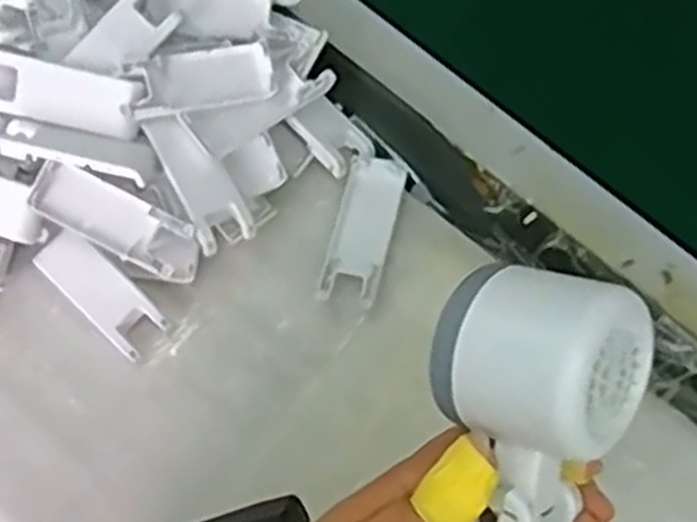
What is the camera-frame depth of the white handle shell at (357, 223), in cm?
58.9
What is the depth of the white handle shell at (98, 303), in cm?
59.7
